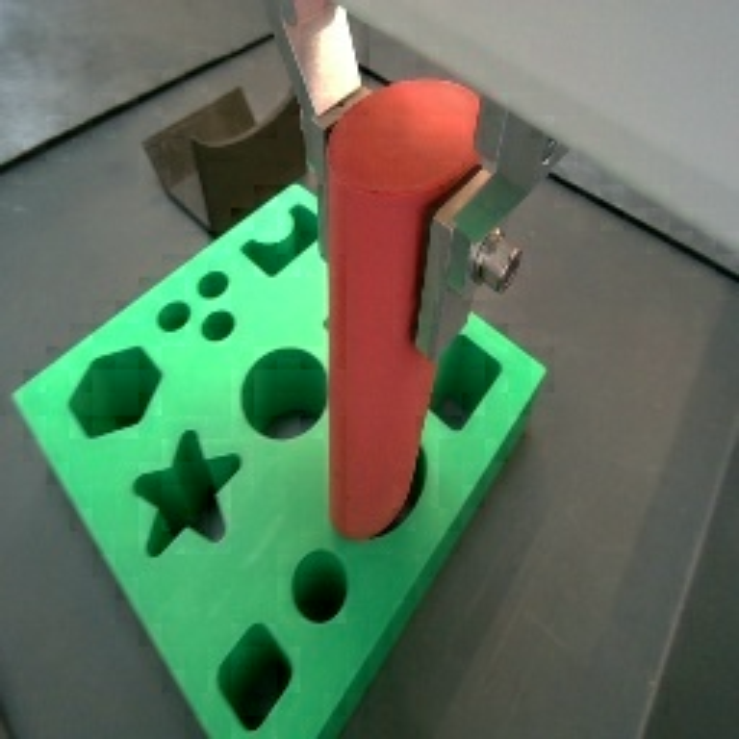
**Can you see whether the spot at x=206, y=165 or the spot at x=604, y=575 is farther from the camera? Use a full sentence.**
Out of the spot at x=206, y=165 and the spot at x=604, y=575, the one further from the camera is the spot at x=206, y=165.

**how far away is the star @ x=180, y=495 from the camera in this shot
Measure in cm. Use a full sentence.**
The image puts the star @ x=180, y=495 at a depth of 25.9 centimeters.

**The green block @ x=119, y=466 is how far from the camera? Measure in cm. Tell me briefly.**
The scene depth at the green block @ x=119, y=466 is 24.5 centimeters.

